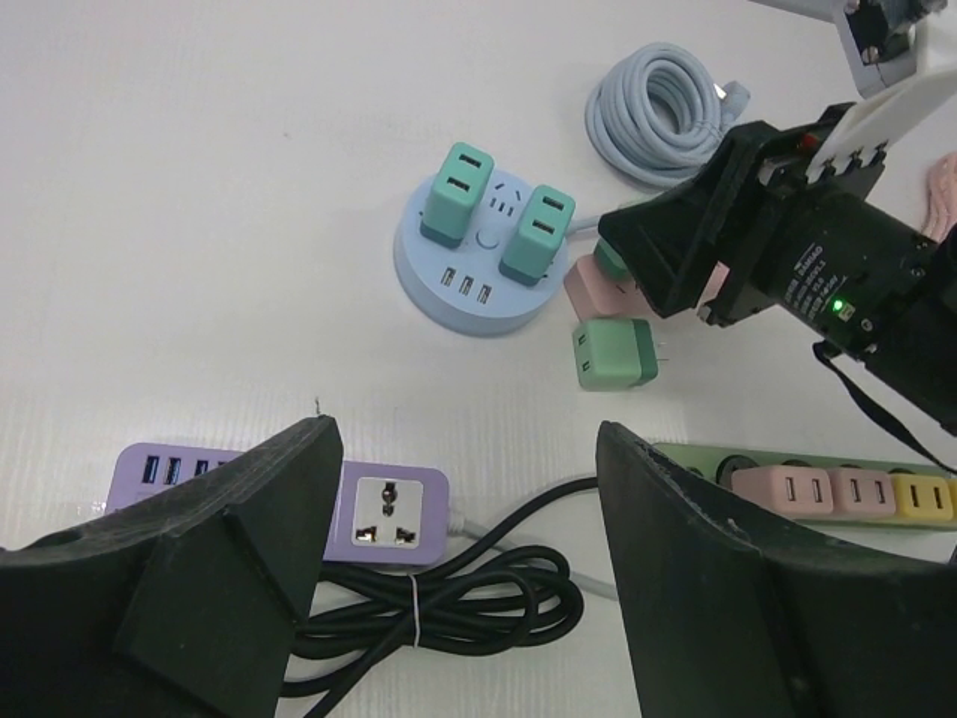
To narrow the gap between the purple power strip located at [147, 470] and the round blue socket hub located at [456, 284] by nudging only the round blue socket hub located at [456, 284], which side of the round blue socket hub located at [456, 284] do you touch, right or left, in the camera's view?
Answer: right
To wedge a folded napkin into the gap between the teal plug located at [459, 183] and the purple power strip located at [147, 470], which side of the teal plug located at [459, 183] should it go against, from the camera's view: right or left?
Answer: left
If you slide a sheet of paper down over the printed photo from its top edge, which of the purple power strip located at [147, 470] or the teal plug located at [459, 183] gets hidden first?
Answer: the teal plug
